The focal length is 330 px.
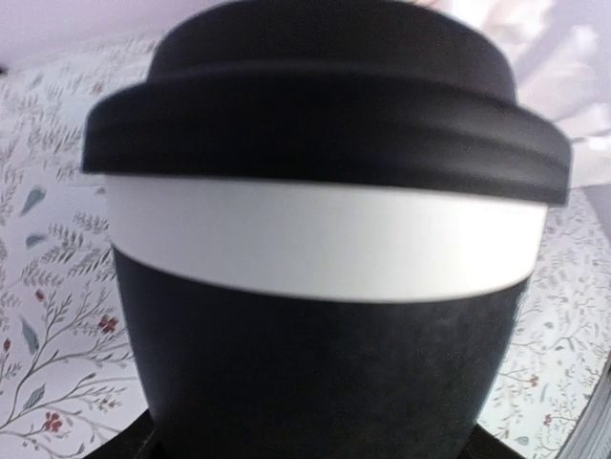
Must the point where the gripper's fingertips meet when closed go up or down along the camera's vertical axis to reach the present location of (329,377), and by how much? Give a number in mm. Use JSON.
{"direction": "up", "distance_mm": 31}

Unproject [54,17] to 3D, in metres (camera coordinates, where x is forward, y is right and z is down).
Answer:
(0.260, -0.302, -0.252)

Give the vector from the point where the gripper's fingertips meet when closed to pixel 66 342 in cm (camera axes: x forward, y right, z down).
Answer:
(9.1, -17.4, 3.4)

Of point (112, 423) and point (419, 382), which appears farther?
point (112, 423)

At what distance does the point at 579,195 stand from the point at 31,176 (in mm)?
877

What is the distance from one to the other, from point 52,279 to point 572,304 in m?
0.627

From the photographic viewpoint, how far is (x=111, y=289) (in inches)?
8.40

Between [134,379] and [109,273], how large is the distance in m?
0.081

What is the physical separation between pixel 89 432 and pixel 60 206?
18.2 centimetres

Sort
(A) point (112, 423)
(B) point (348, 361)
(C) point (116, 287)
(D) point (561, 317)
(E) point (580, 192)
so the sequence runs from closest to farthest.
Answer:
(B) point (348, 361)
(A) point (112, 423)
(C) point (116, 287)
(D) point (561, 317)
(E) point (580, 192)

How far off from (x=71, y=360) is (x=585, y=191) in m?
0.894

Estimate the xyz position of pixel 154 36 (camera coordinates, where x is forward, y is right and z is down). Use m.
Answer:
(0.340, -0.190, -0.241)

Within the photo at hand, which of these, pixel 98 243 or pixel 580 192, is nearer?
pixel 98 243

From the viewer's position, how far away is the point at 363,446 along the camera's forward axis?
0.146ft

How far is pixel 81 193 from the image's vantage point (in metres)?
0.234

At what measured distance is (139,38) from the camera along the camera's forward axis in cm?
33.2

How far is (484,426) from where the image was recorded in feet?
0.814

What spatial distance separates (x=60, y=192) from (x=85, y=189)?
0.025 m

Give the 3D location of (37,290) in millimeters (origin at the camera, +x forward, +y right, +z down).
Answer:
(191, -205, 50)

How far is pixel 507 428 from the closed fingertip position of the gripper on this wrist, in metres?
0.316

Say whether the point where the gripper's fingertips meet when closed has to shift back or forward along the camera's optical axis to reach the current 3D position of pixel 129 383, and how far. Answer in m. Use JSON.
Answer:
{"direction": "forward", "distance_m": 0.095}

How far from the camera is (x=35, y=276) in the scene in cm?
19.4

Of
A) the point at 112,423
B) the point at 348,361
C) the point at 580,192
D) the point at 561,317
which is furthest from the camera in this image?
the point at 580,192

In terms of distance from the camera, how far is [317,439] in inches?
1.74

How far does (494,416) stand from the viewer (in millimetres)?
255

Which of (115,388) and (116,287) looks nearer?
(115,388)

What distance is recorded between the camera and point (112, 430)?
170mm
